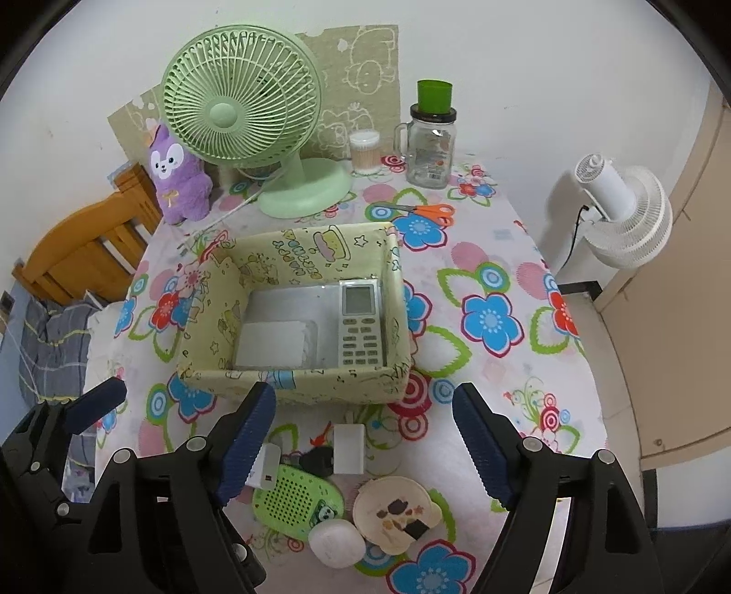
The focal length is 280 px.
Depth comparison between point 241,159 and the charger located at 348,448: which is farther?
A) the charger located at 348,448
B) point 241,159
B) point 241,159
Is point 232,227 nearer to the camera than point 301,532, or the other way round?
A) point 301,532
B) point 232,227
A) point 301,532
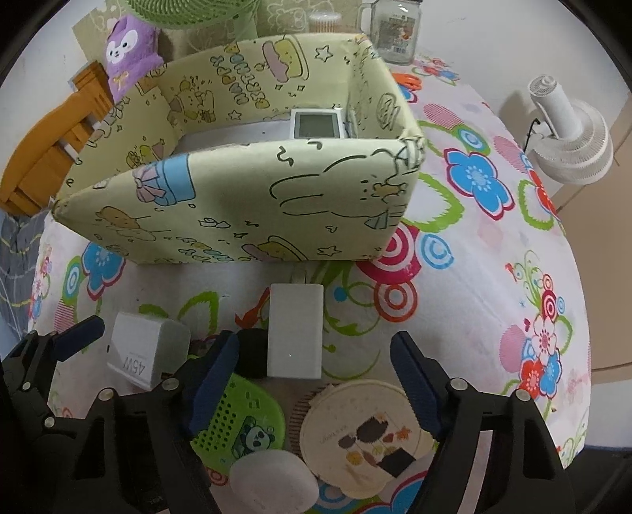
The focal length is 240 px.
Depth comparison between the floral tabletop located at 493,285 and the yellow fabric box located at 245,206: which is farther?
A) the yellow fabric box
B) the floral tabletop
B) the floral tabletop
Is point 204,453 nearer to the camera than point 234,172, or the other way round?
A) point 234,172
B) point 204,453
A) point 234,172
